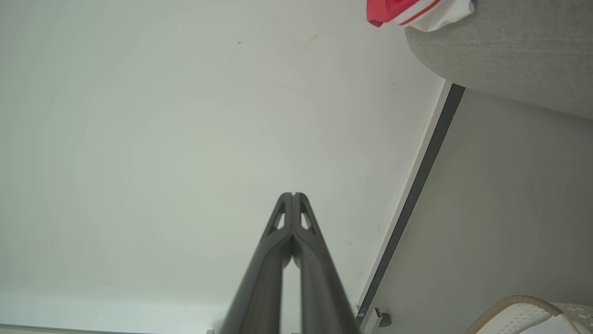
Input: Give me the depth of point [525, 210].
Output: 0.433 m
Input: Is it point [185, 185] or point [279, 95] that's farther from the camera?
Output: point [185, 185]
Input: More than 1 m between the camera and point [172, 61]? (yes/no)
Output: no
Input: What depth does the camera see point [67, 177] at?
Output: 0.636 m
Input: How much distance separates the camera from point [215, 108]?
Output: 0.578 m
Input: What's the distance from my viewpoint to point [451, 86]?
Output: 0.574 m
